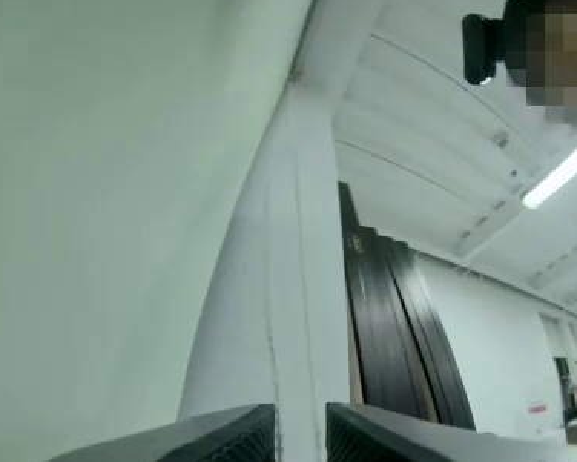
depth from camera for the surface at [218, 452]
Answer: 0.05 metres
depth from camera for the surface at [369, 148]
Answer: 1.55 metres
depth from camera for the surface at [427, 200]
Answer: 1.77 metres
